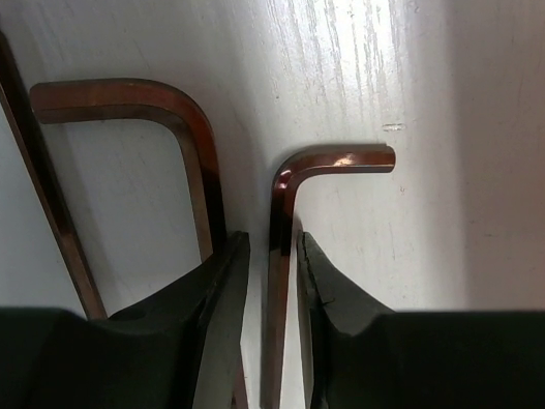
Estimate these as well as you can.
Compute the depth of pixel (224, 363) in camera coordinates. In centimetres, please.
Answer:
The camera is 10.8 cm from pixel (224, 363).
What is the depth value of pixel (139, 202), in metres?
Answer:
0.138 m.
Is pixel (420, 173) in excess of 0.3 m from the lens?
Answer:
no
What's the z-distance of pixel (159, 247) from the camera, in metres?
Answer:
0.149 m.
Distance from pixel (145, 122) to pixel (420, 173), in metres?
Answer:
Best guess: 0.094 m.
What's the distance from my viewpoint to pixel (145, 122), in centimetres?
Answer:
12.2 cm.
